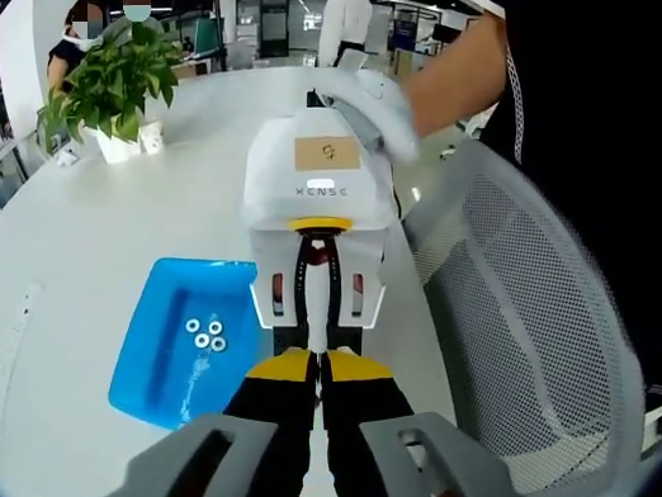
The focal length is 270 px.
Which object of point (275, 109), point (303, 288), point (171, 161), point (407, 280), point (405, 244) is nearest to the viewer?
point (303, 288)

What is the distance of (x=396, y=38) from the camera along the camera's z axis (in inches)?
157.34

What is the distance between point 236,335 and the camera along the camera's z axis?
247 mm

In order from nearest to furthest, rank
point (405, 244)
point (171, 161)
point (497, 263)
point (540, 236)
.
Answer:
point (540, 236) < point (497, 263) < point (405, 244) < point (171, 161)

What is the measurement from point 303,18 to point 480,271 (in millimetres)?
5798

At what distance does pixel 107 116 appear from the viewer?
0.346m

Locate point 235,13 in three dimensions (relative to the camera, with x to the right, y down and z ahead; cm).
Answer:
(-188.4, -475.8, 355.7)

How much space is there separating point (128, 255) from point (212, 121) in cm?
52.0

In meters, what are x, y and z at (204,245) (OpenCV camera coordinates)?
(-0.168, -0.002, 0.329)

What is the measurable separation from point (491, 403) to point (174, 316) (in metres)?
0.344

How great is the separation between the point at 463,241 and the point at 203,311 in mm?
322

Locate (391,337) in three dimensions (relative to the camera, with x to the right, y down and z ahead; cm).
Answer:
(6.3, 9.3, 26.2)

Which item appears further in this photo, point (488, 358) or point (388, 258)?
point (388, 258)

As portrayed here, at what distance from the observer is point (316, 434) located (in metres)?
0.190

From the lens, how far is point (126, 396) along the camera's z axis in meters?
0.154

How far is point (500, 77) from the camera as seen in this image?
0.220 meters

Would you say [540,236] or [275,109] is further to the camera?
[275,109]

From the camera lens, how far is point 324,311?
0.277m

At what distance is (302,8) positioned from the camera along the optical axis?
3.642 metres

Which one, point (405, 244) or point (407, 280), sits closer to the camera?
point (407, 280)

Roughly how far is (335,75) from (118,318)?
1.092 ft

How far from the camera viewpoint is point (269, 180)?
0.323 feet

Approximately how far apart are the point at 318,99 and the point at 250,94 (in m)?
0.940
